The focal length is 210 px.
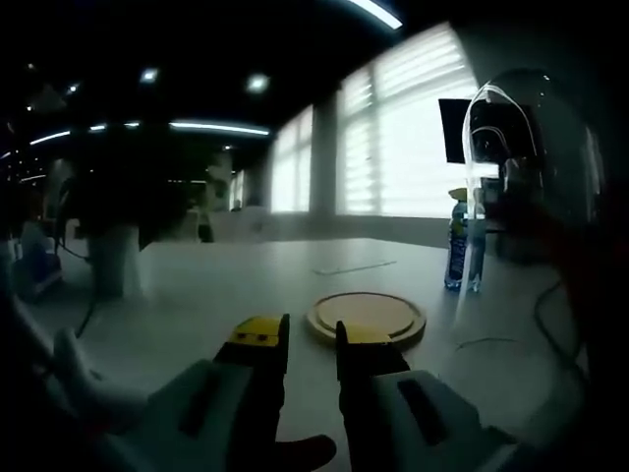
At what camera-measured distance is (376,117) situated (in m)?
1.89

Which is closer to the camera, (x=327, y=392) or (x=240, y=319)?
(x=327, y=392)

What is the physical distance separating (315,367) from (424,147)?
1747 millimetres

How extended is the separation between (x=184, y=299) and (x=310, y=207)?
2651 mm

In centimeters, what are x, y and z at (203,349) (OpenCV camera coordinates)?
(-12.6, 13.3, 17.1)

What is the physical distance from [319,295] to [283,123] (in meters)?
4.27

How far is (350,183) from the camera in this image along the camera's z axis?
2234mm

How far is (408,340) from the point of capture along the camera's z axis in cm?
20.1

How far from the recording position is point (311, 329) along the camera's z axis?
0.24m

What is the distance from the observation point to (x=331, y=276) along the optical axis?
49.3cm

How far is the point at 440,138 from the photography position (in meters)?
1.32

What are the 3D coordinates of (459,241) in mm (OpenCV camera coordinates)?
(284, 29, 353)

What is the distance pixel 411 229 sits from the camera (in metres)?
1.58

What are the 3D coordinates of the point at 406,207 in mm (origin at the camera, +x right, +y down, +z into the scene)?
(727, -160, 1633)

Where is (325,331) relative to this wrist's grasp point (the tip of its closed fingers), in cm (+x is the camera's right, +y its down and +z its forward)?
(1.0, 7.3, 9.9)

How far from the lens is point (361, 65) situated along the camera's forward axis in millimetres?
2012

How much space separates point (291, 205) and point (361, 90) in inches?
82.18

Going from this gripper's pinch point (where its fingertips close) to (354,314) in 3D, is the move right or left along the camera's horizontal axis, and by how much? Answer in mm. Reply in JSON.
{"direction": "right", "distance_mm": 50}

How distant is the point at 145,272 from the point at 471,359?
64.1 centimetres

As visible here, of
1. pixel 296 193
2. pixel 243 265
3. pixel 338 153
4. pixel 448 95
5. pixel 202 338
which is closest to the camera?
pixel 202 338

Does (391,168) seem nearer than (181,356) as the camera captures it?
No

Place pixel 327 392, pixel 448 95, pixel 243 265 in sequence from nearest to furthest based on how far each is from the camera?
pixel 327 392 < pixel 243 265 < pixel 448 95

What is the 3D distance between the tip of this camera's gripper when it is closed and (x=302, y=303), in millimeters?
223

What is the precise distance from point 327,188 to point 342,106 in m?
1.10

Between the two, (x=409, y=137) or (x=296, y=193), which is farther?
(x=296, y=193)

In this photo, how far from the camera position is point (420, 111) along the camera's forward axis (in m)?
1.46

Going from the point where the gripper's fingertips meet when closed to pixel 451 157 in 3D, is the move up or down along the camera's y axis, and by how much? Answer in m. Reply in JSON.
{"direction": "up", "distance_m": 0.397}
